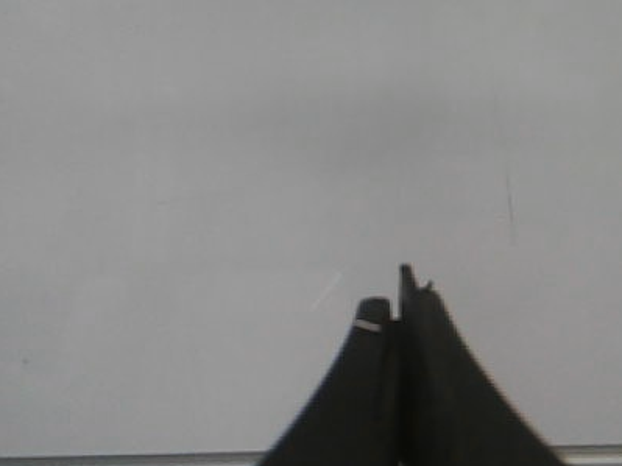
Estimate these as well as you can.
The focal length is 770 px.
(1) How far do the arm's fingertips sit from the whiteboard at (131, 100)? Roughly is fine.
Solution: Distance is 12 in.
